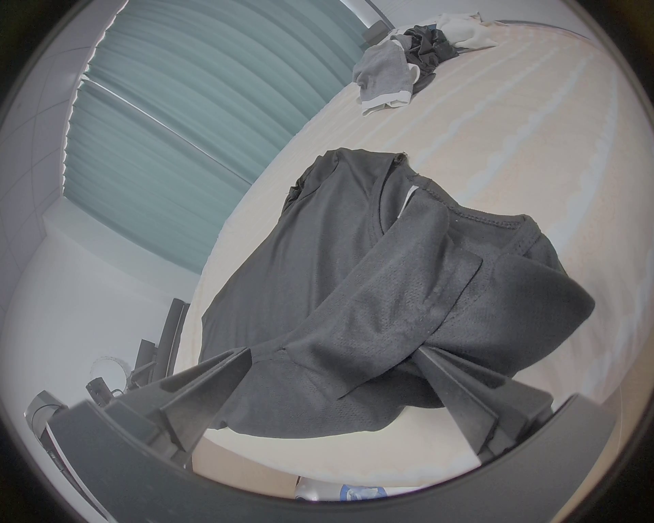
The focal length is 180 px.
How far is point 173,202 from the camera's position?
1417 millimetres

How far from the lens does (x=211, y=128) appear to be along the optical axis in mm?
1077

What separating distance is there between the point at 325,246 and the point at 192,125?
1.769 meters

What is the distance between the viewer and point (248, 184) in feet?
4.951

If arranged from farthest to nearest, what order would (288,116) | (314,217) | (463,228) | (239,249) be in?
(288,116), (239,249), (314,217), (463,228)

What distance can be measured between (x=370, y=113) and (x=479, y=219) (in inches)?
15.14

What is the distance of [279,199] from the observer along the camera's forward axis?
450 millimetres

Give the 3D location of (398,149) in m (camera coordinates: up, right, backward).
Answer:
(0.148, 0.094, -0.200)

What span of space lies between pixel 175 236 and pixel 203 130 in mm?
1283

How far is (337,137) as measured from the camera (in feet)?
1.247

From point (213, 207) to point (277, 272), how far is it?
1812 mm

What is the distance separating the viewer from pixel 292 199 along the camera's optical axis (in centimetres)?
34.0

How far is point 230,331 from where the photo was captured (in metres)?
0.290

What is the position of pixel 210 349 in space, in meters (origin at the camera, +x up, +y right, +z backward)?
(-0.200, -0.264, -0.329)

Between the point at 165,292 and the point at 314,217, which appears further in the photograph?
the point at 165,292

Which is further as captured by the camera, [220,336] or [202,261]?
[202,261]

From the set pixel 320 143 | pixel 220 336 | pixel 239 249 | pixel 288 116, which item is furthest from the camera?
pixel 288 116

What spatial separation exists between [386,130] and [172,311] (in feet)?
8.565

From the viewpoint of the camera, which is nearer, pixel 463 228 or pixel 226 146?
pixel 463 228

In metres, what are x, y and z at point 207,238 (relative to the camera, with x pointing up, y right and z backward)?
(0.272, -1.414, -1.833)

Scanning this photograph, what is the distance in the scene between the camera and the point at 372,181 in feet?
0.630

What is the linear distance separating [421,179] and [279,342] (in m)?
0.212

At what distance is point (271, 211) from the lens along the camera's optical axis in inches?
17.55
